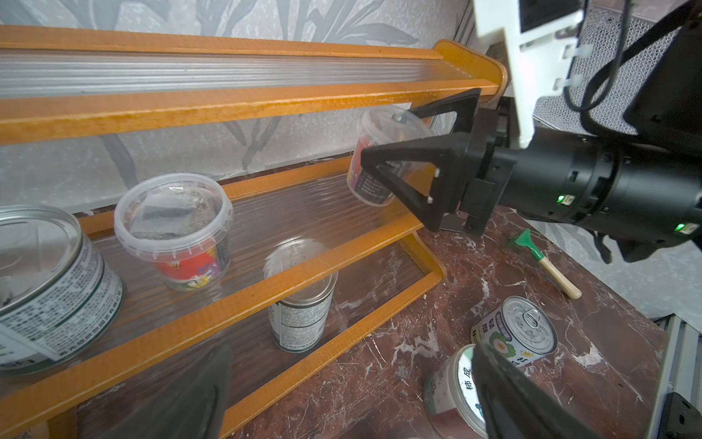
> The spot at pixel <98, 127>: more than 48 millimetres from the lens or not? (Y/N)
Y
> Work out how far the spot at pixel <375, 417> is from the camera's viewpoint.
298 millimetres
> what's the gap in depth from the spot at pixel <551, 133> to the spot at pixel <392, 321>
222 millimetres
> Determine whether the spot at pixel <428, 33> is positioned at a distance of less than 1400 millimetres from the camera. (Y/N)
Y
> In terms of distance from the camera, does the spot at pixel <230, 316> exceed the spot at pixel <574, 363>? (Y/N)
N
